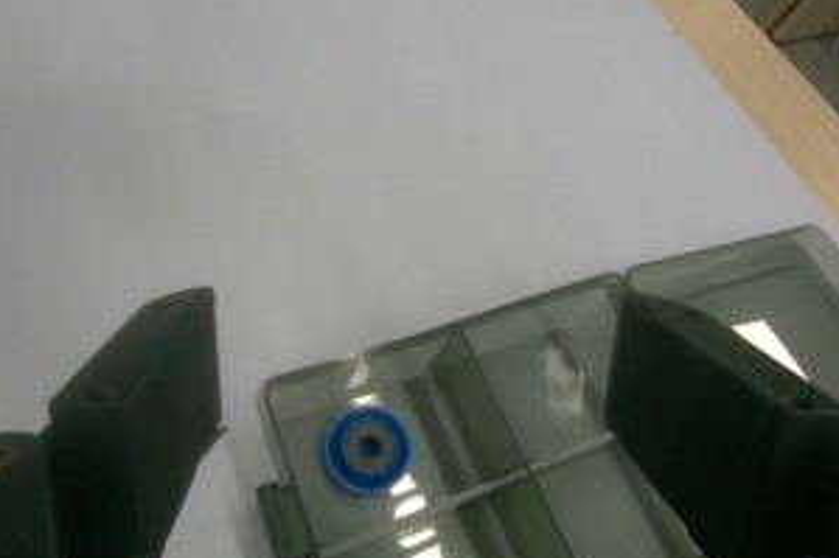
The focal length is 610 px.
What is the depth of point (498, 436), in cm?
18.9
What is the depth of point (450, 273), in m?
0.251
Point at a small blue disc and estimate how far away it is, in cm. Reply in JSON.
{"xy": [368, 450], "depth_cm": 20.6}
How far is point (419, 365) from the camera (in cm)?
21.6
